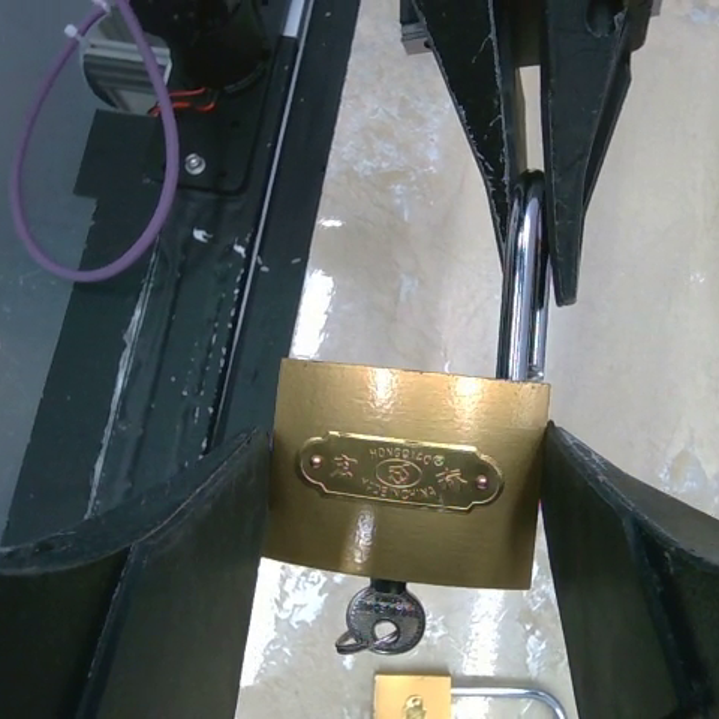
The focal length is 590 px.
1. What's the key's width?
1.9 cm
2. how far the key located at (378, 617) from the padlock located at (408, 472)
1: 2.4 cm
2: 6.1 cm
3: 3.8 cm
3
